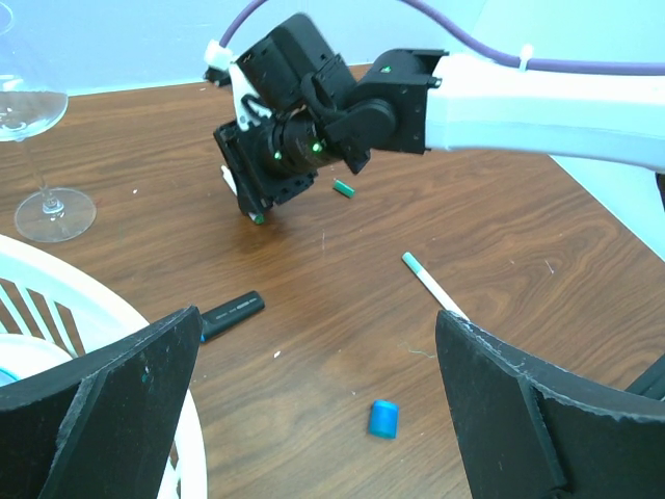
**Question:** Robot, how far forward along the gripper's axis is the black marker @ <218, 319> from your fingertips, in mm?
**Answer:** ~143 mm

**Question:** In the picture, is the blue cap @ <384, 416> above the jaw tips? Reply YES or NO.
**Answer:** NO

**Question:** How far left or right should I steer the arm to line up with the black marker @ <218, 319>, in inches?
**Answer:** Left: 4.4 in

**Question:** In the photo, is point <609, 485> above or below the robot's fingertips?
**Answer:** Below

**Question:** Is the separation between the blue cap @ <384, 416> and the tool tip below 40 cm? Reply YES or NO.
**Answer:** YES

